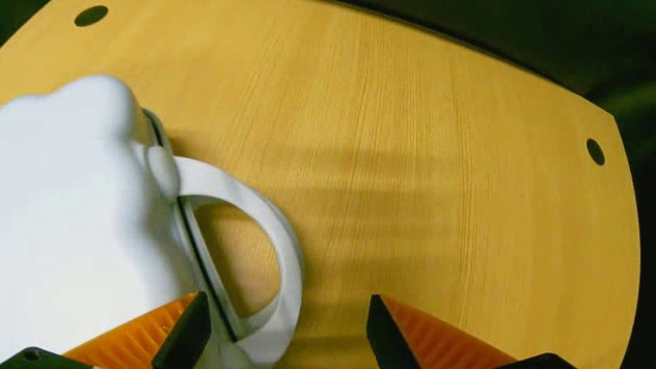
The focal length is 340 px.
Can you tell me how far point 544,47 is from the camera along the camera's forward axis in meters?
0.378

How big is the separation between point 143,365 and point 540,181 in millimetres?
443

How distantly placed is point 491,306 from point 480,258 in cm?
6.2

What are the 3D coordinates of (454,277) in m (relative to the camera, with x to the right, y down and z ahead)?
(0.128, 0.106, 0.305)

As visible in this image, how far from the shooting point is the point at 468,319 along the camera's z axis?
0.292 m

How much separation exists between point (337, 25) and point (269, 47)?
0.105m

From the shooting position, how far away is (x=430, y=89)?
1.246ft

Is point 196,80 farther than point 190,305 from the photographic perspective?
Yes

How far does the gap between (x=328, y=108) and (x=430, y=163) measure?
0.419 feet

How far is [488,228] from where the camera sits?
12.99 inches

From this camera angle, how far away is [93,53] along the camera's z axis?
32.1 centimetres

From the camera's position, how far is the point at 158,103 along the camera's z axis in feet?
1.030

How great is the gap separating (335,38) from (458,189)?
0.839 ft

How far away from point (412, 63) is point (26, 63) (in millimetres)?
541

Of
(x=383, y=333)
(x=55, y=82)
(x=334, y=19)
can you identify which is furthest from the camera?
(x=334, y=19)

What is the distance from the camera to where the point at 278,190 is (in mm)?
304

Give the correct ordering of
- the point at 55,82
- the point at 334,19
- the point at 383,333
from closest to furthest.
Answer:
the point at 383,333
the point at 55,82
the point at 334,19

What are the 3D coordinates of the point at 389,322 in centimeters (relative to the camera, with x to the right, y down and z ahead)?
(2.5, 6.0, 11.6)

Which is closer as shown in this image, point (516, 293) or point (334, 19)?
point (516, 293)

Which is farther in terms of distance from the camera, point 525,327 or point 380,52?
point 380,52

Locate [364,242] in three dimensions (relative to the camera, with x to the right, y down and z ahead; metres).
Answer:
(0.035, 0.061, 0.302)

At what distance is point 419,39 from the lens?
411 mm

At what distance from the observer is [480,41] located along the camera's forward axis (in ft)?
1.368
